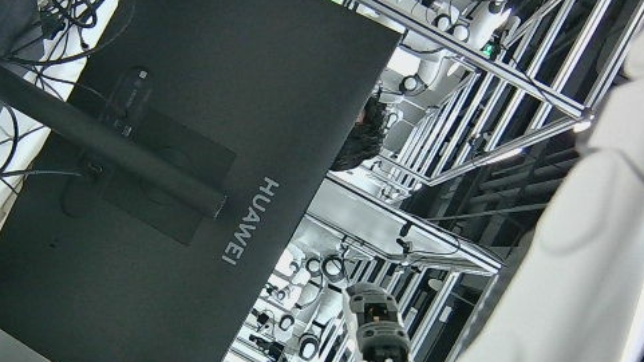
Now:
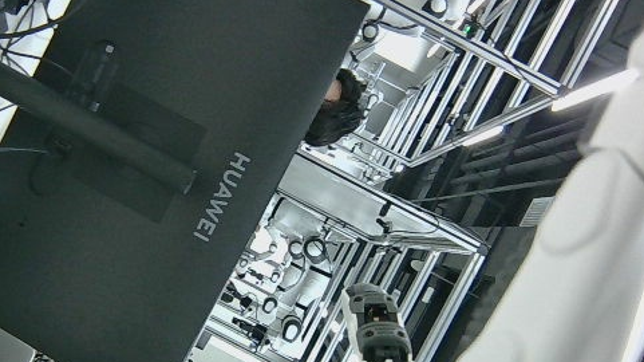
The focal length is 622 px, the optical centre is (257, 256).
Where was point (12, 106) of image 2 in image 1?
[45, 129]
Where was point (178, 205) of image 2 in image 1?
[207, 229]
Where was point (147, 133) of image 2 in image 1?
[178, 157]
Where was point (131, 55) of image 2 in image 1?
[164, 81]
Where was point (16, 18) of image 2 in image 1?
[52, 42]
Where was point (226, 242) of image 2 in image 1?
[254, 265]
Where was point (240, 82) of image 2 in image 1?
[271, 108]
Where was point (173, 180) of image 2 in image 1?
[204, 205]
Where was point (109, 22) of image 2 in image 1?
[143, 48]
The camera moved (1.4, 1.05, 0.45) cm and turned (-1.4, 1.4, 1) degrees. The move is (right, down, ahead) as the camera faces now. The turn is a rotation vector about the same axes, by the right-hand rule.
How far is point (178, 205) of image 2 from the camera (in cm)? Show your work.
Match in image 1: (207, 229)
Lens distortion: small
With the camera's turn undone = (207, 229) rotated by (1.4, -1.4, -1) degrees = (191, 215)
Disparity in x = 191 - 178 = 13 px
Pixels from centre = 191 - 257 = -66 px
Depth = (focal length * move right - pixels from centre * move ahead) / disparity = (622 * 1.4 - (-66) * 0.45) / 13 = (870.8 - (-29.7)) / 13 = 900.5 / 13 = 69.3 cm
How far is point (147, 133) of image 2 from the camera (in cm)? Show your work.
Match in image 1: (178, 157)
Lens distortion: small
With the camera's turn undone = (178, 157) rotated by (1.4, -1.4, -1) degrees = (160, 143)
Disparity in x = 160 - 147 = 13 px
Pixels from centre = 160 - 257 = -97 px
Depth = (focal length * move right - pixels from centre * move ahead) / disparity = (622 * 1.4 - (-97) * 0.45) / 13 = (870.8 - (-43.65)) / 13 = 914.45 / 13 = 70.3 cm
